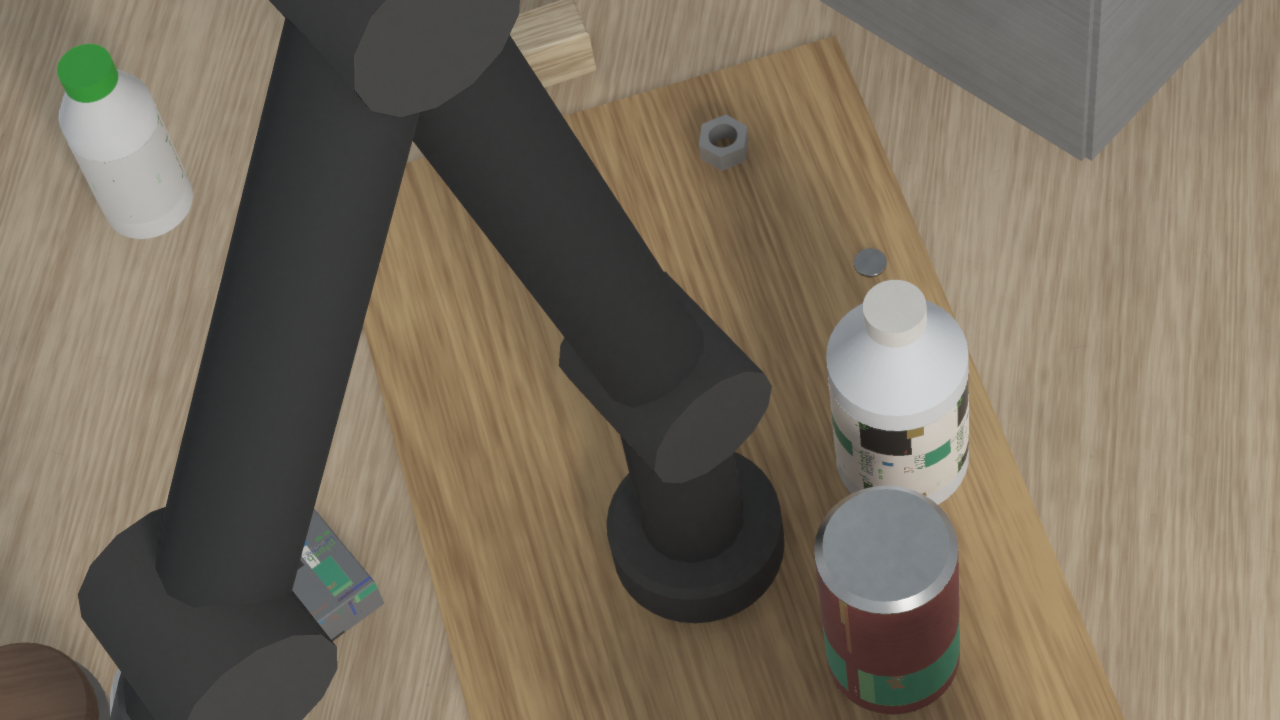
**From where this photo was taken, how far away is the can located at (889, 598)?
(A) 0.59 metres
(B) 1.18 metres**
B

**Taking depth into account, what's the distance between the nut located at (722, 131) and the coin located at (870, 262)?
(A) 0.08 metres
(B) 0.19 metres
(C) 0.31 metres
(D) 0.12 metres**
D

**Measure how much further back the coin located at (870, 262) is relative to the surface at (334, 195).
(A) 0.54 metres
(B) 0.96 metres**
A

